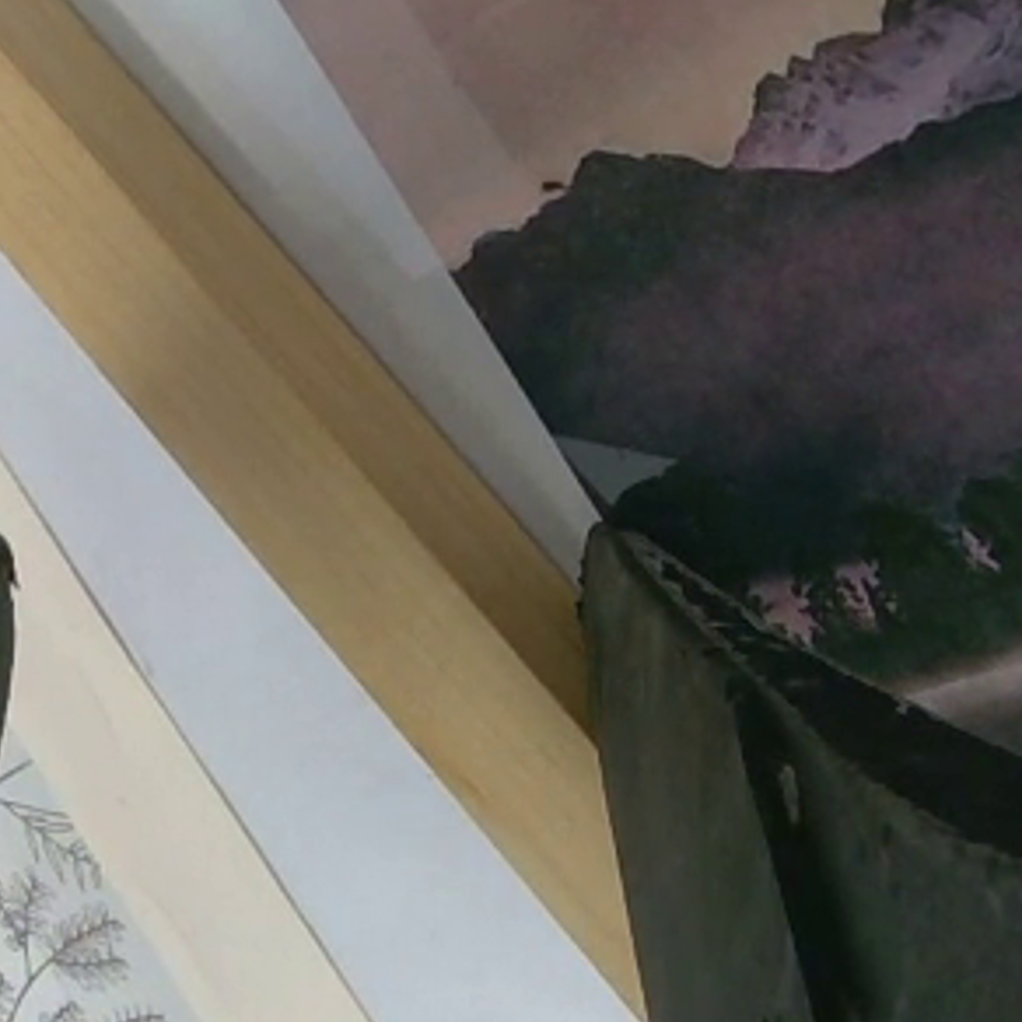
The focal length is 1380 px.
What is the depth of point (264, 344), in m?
0.153
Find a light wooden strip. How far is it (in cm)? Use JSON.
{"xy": [313, 453], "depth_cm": 15.3}
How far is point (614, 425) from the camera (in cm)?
14.5
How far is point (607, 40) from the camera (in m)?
0.132
